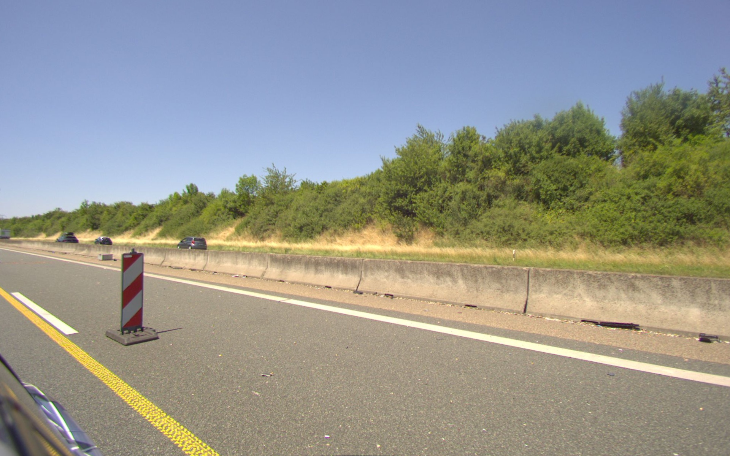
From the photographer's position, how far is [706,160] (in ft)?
81.6

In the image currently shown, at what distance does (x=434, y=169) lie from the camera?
40.0m

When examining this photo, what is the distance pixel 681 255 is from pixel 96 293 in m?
25.6

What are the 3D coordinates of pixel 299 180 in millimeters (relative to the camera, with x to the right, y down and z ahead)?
(-8819, -6628, 55757)

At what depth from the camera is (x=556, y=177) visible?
2890cm

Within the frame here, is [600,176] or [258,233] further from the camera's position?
[258,233]

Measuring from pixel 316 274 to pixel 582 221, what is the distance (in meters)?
22.3

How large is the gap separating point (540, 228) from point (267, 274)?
2131 cm

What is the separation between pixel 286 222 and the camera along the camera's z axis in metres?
46.0

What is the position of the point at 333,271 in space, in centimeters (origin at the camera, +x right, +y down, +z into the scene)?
(-69, 115, 1008)

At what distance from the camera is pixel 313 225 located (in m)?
42.5

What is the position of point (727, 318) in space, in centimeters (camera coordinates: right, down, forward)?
(489, 118, 503)

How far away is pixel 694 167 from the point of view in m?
22.7

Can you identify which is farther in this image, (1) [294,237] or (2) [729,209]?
(1) [294,237]

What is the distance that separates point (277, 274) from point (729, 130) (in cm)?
3645

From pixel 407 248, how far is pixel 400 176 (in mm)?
8322

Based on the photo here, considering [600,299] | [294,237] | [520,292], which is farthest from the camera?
[294,237]

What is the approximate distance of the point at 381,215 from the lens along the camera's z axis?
39.7 m

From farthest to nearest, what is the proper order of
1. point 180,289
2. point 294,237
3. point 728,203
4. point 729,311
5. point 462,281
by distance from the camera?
point 294,237 → point 728,203 → point 180,289 → point 462,281 → point 729,311

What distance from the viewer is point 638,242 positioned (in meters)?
23.1

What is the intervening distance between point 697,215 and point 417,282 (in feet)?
73.0

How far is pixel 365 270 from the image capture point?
9351 millimetres

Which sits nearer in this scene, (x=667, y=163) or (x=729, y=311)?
(x=729, y=311)
